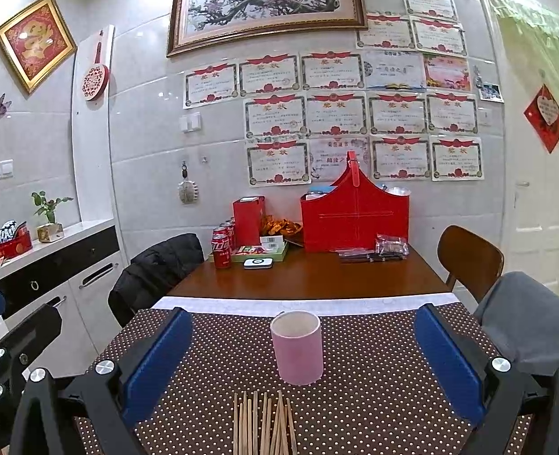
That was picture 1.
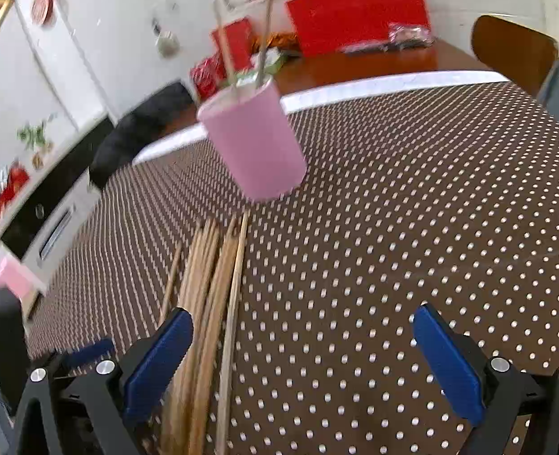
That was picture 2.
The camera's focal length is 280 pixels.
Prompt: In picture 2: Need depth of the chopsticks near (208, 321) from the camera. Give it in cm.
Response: 21.2 centimetres

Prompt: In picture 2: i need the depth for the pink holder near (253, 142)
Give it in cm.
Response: 24.6 centimetres

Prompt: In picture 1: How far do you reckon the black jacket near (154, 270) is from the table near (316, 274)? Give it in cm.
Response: 54.4 centimetres

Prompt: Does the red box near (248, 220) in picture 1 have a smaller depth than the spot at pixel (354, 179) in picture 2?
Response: nope

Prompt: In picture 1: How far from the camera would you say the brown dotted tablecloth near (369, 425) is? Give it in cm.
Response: 30.7 centimetres

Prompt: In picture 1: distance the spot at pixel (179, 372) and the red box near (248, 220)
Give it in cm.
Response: 73.7 centimetres

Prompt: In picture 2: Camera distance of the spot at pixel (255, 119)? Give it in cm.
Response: 23.3 centimetres

